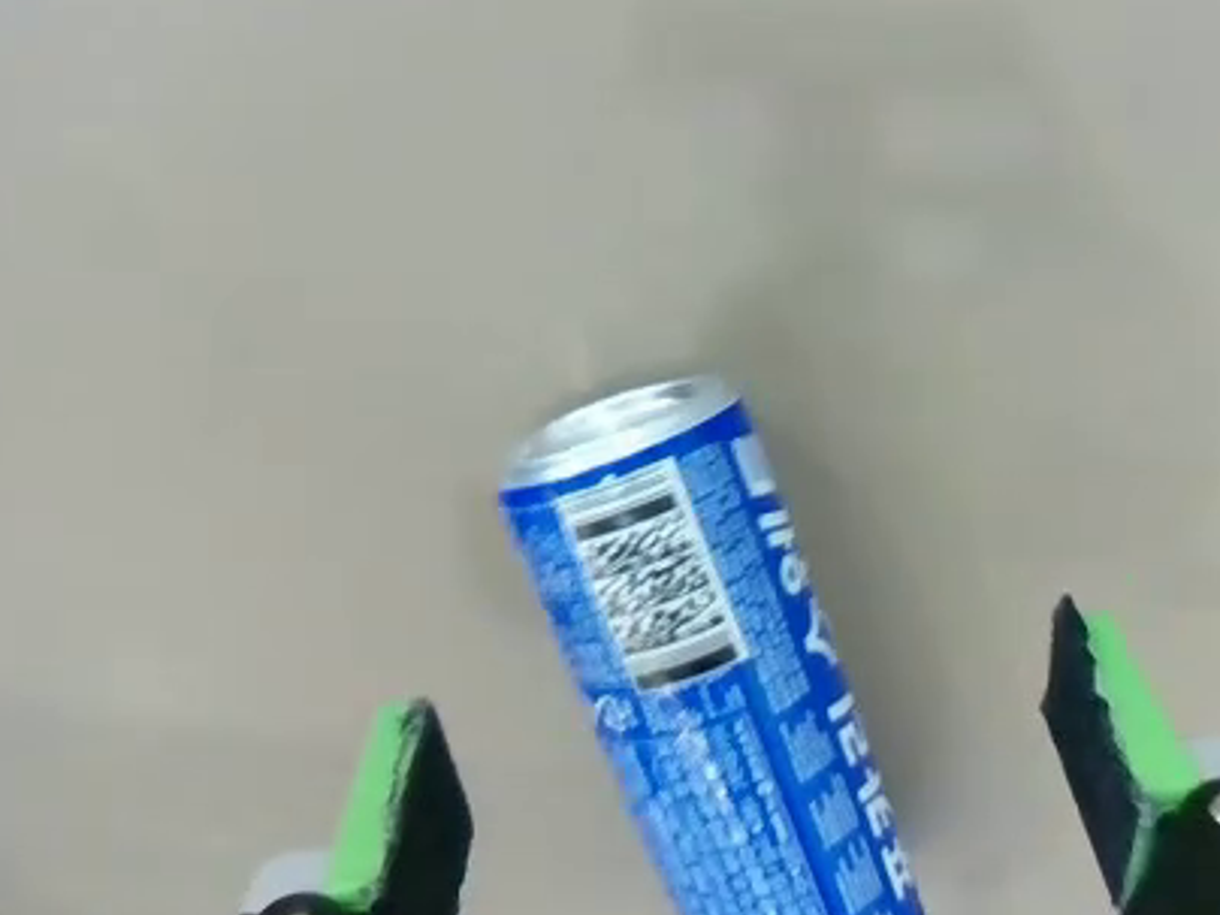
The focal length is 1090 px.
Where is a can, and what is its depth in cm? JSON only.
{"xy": [647, 517], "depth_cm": 19.1}
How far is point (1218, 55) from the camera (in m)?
0.21
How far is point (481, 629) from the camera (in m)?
0.25
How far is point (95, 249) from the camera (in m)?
0.25
